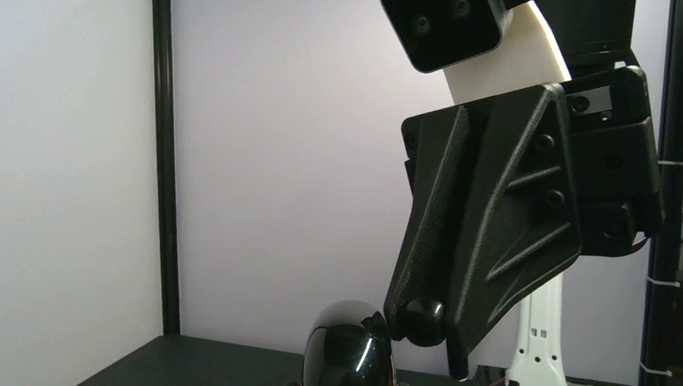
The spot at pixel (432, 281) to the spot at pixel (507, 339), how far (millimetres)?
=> 741 millimetres
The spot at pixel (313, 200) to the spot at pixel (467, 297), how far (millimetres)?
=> 739 millimetres
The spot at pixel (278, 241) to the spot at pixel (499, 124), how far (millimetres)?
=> 775 millimetres
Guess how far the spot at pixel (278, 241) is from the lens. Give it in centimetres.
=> 87.2 centimetres
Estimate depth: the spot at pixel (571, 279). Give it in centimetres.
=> 70.8 centimetres
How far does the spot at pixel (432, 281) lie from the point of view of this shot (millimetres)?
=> 122 millimetres
